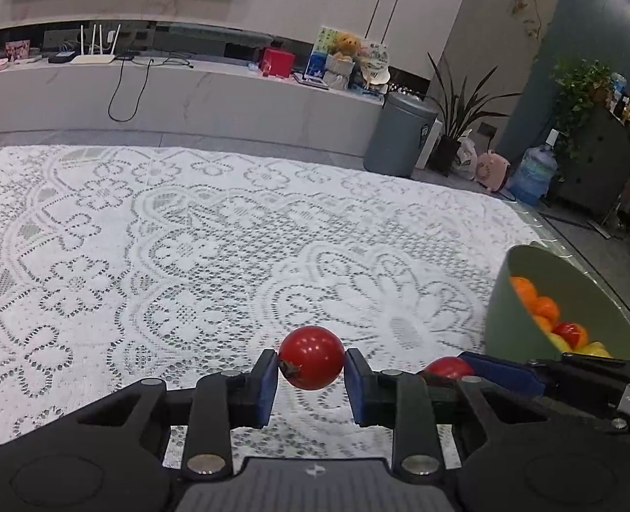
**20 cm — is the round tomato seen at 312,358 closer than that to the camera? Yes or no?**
Yes.

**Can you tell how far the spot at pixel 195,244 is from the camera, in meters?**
0.320

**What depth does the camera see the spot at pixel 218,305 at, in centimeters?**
27.3

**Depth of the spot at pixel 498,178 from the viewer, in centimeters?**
213.7

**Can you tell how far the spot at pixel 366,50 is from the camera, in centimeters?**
171.0

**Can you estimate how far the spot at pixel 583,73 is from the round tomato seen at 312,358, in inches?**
120.9

